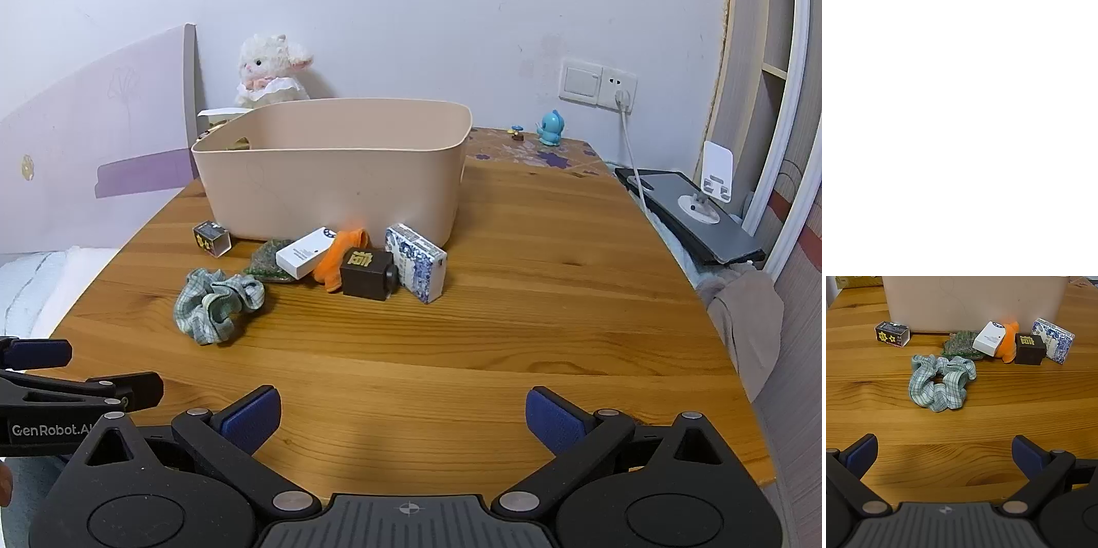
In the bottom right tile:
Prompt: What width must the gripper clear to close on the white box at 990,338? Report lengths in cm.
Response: 3.1 cm

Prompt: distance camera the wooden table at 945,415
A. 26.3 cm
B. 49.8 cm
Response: A

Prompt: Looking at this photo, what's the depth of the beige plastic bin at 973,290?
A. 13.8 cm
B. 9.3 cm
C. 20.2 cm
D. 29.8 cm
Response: D

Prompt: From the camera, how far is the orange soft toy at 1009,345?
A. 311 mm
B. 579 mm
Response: A

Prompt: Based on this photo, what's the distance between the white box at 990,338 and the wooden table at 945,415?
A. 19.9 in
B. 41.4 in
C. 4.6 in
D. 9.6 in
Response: C

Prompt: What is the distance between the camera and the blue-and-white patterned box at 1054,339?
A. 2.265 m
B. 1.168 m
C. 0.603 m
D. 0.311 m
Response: D

